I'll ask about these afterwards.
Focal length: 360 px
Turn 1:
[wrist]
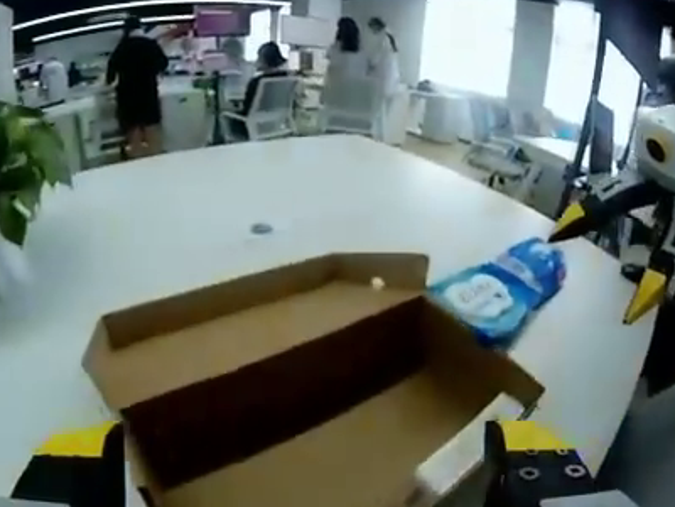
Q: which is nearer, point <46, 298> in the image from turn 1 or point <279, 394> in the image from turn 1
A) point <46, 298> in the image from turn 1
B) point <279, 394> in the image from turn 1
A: B
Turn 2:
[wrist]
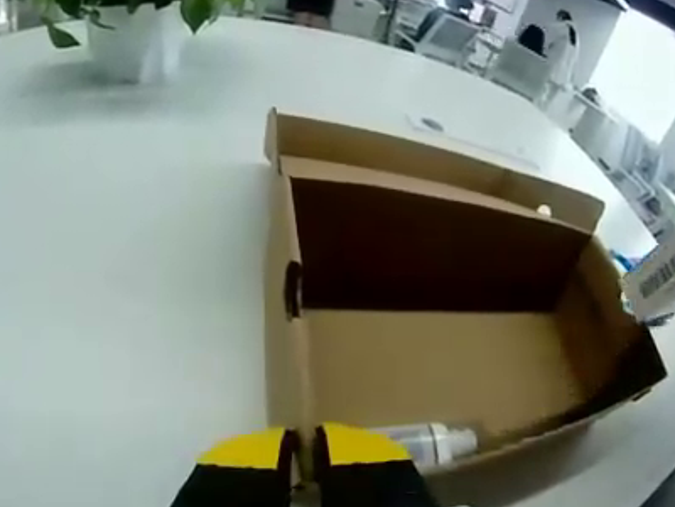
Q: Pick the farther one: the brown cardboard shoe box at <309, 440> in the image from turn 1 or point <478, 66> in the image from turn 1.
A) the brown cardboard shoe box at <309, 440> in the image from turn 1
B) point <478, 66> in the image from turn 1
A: B
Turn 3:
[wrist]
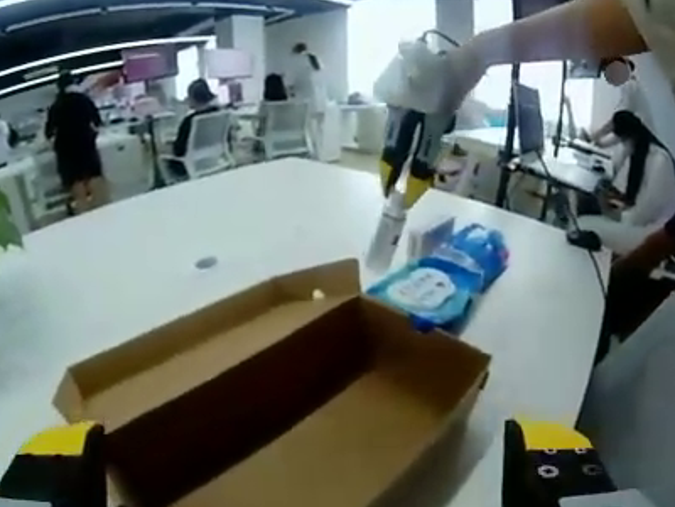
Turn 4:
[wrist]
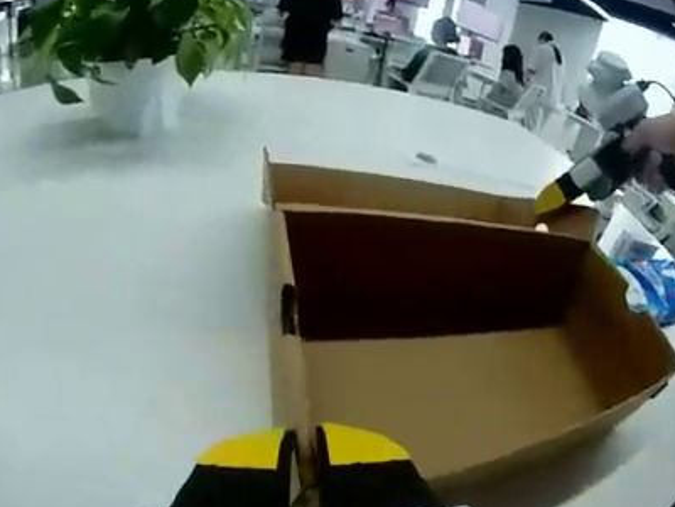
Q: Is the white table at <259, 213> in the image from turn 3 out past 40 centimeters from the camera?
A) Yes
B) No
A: A
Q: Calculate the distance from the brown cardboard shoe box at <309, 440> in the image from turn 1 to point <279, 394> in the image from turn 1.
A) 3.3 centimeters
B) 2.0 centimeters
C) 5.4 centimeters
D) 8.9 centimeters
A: C
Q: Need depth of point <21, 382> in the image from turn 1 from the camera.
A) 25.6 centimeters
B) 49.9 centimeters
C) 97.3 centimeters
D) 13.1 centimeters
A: A
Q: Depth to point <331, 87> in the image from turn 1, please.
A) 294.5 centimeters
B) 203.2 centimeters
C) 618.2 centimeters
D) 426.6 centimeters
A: A
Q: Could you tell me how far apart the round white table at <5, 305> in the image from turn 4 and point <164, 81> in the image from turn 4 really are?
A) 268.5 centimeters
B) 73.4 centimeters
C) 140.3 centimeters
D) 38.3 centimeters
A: D
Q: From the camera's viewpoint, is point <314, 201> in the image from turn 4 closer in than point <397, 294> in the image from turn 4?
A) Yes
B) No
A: B
